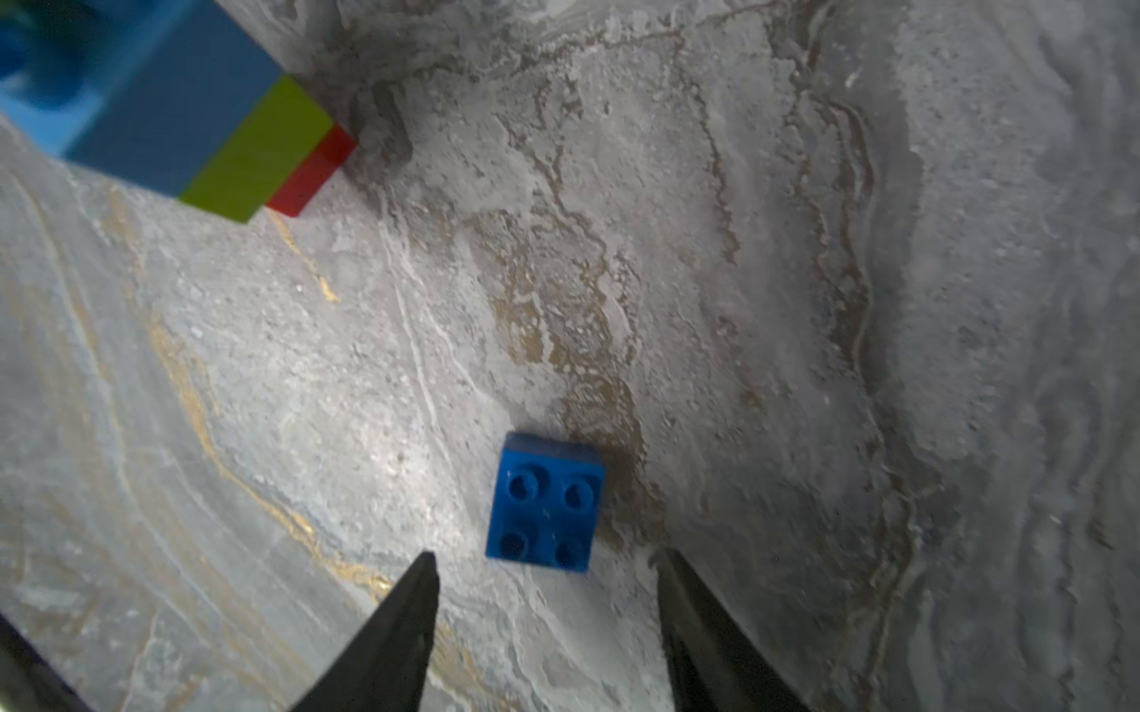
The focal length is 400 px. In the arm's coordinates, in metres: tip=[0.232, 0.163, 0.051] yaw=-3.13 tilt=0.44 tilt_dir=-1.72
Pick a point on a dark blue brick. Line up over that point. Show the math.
Dark blue brick: pixel (552, 476)
Where the gripper would land: (549, 526)
Error right in the image ≈ 0.001 m
Error up in the image ≈ 0.014 m
Image right, in the arm's axes = (cos(yaw), sin(yaw)) = (cos(-3.13), sin(-3.13)) = (-1.000, -0.012)
Image up, in the arm's axes = (-sin(yaw), cos(yaw)) = (0.012, -1.000)
Move = error right × image right + error up × image up = 0.001 × (-1.000, -0.012) + 0.014 × (0.012, -1.000) = (-0.001, -0.014) m
Goal = tip + move = (0.232, 0.163) + (-0.001, -0.014) = (0.231, 0.149) m
Length of the move = √((-0.001)² + (-0.014)²) = 0.014 m
Lined up to begin with (within 0.02 m)? 0.014 < 0.02, so yes
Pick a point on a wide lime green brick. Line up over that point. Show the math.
Wide lime green brick: pixel (287, 124)
Where the gripper would land: (549, 526)
Error right in the image ≈ -0.058 m
Error up in the image ≈ 0.095 m
Image right, in the arm's axes = (cos(yaw), sin(yaw)) = (cos(-3.13), sin(-3.13)) = (-1.000, -0.012)
Image up, in the arm's axes = (-sin(yaw), cos(yaw)) = (0.012, -1.000)
Move = error right × image right + error up × image up = -0.058 × (-1.000, -0.012) + 0.095 × (0.012, -1.000) = (0.059, -0.094) m
Goal = tip + move = (0.232, 0.163) + (0.059, -0.094) = (0.291, 0.069) m
Length of the move = √(0.059² + (-0.094)²) = 0.111 m
Lined up to begin with (within 0.02 m)? 0.111 ≥ 0.02, so no
